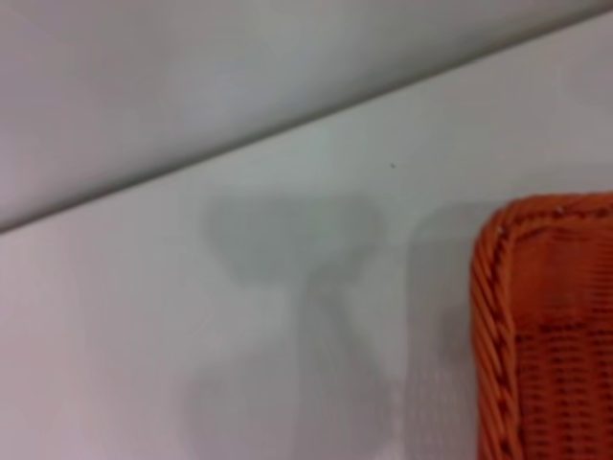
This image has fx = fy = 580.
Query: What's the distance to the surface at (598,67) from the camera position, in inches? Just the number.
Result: 14.7
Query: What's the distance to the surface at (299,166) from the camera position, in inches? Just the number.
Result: 14.4
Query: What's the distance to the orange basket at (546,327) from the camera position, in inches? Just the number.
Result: 12.6
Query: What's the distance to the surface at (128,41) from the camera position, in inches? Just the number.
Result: 10.4
